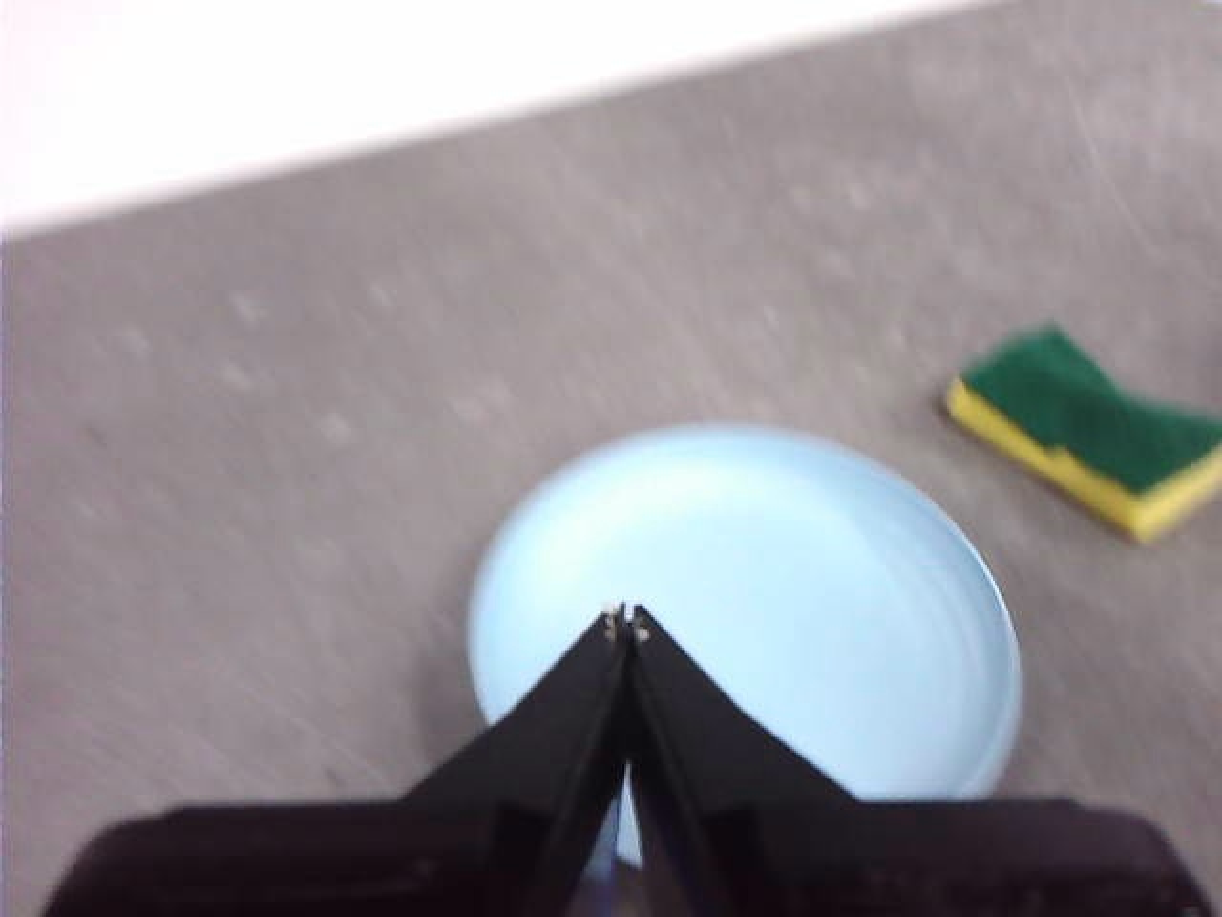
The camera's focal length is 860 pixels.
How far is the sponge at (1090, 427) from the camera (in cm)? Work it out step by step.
Actual size: about 5.4 cm
Edges: (1055, 482), (1118, 386)
Size in the image = sqrt((1118 - 1055)^2 + (482 - 386)^2) = 115 px
Distance from the camera = focal length * actual size / size in the image = 860 * 5.4 / 115 = 40.4 cm
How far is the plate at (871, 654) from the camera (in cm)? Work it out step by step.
Actual size: about 20.9 cm
Edges: (492, 546), (1016, 653)
Size in the image = sqrt((1016 - 492)^2 + (653 - 546)^2) = 535 px
Distance from the camera = focal length * actual size / size in the image = 860 * 20.9 / 535 = 33.6 cm
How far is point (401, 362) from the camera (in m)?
0.504
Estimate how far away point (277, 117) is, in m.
0.667
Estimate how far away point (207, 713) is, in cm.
33.6
